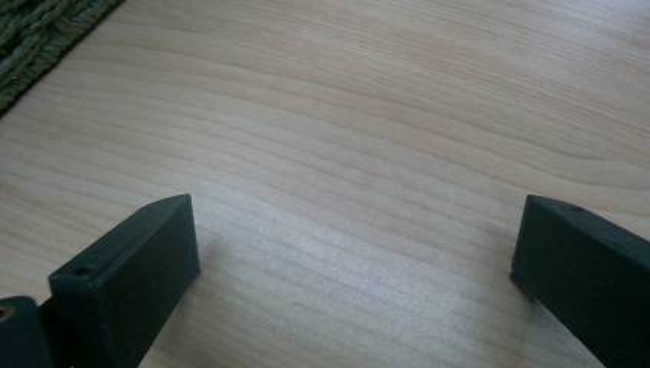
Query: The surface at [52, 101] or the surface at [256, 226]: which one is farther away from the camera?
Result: the surface at [52, 101]
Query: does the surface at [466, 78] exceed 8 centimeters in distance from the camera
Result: yep
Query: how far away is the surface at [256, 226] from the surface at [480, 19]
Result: 13.0 centimeters
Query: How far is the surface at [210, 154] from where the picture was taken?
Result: 11.5 centimeters
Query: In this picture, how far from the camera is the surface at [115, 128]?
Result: 12.0 centimeters
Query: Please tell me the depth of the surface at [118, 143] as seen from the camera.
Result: 11.7 centimeters
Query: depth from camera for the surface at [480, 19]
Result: 14.5 centimeters
